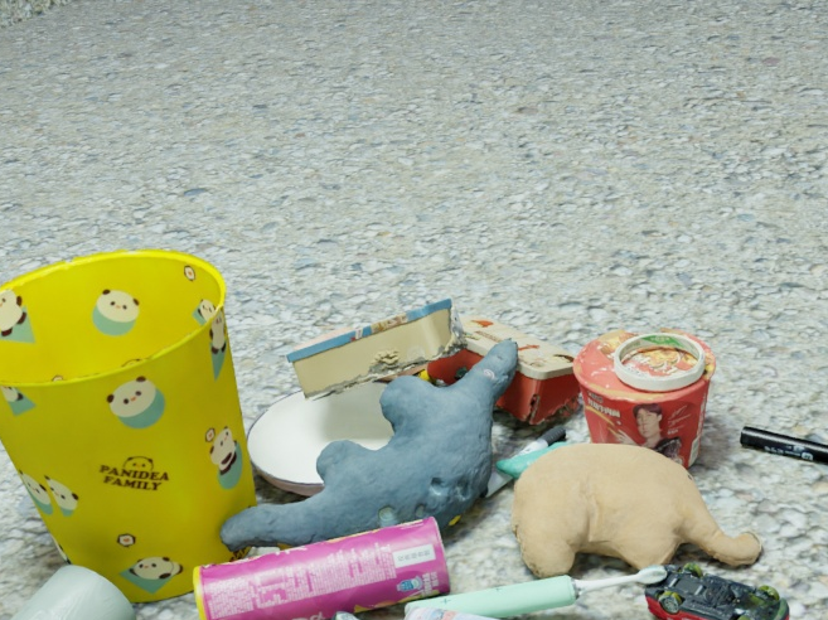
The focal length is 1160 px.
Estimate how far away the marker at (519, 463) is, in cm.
116.8
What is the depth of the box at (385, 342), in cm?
118.1
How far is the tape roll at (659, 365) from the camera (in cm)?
109.6
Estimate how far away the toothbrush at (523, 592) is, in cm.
97.2
